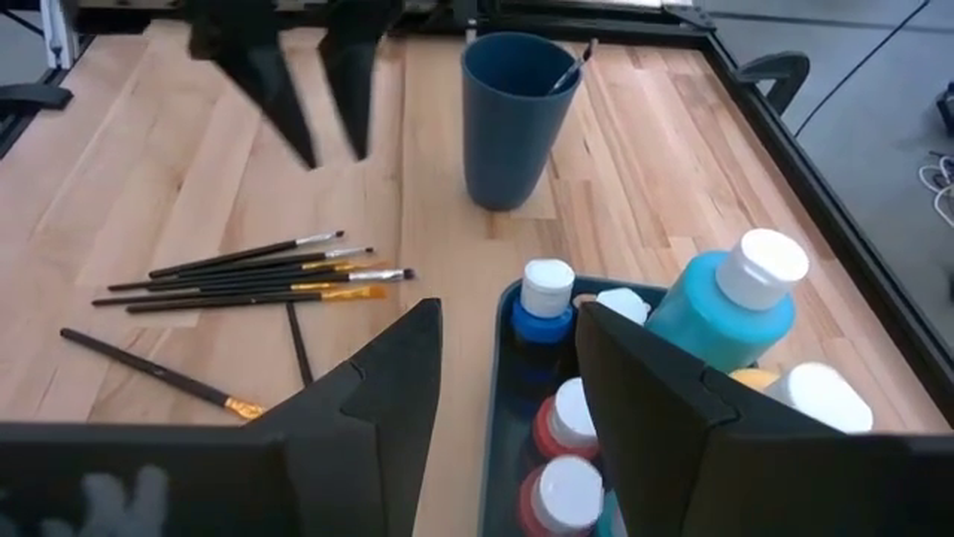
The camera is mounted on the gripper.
Q1. which of the gold ferrule at column 240, row 407 and the thin dark paintbrush at column 289, row 305 does the camera see from farther away
(A) the gold ferrule
(B) the thin dark paintbrush
A1. B

Q2. So how far away from us is the thin dark-handled paintbrush at column 184, row 382 in this picture?
(A) 25.7 in
(B) 11.9 in
(C) 2.5 in
(D) 5.5 in
A2. B

Q3. Does the cup measure less than 5 in from side to side?
(A) Yes
(B) No
A3. A

Q4. If I'm looking through this camera, how far away is the cup?
(A) 14.7 in
(B) 8.1 in
A4. A

Q5. Please, the length of the cup?
(A) 2.4 in
(B) 5.2 in
(C) 1.1 in
(D) 11.0 in
A5. B

